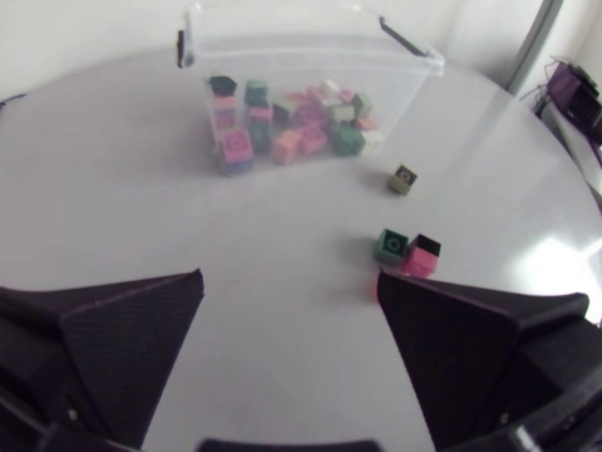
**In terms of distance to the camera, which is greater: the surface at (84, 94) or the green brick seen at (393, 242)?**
The surface at (84, 94)

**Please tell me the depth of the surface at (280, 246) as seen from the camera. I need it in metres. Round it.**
Approx. 0.31 m

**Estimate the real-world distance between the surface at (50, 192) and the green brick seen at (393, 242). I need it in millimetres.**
Approx. 470 mm

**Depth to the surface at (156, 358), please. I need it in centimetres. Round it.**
Approx. 7 cm

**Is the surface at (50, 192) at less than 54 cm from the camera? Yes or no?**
Yes

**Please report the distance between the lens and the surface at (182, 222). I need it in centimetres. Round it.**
Approx. 31 cm

